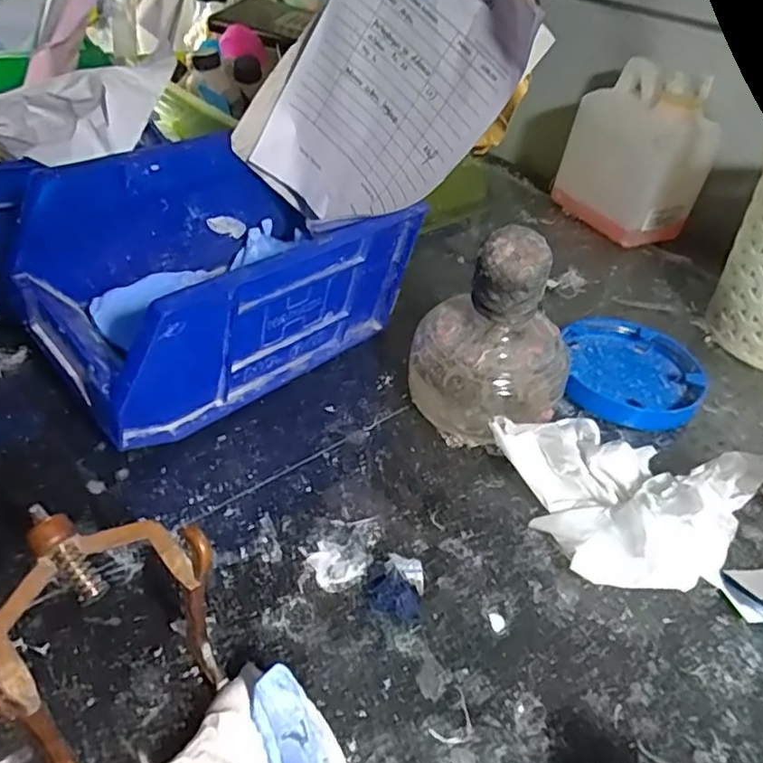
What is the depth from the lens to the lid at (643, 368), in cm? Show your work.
Opposite edges: (562, 337), (706, 382)
Actual size across the view ≈ 8.4 cm
Size in the image = √((706 - 562)² + (382 - 337)²) = 151 px
Focal length ≈ 620 px
Depth = focal length × actual size / size in the image = 620 × 8.4 / 151 = 34.5 cm
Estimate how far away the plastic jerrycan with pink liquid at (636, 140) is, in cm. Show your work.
Opposite edges: (681, 72), (623, 247)
Actual size across the view ≈ 14.5 cm
Size in the image = √((681 - 623)² + (247 - 72)²) = 184 px
Depth = focal length × actual size / size in the image = 620 × 14.5 / 184 = 48.9 cm
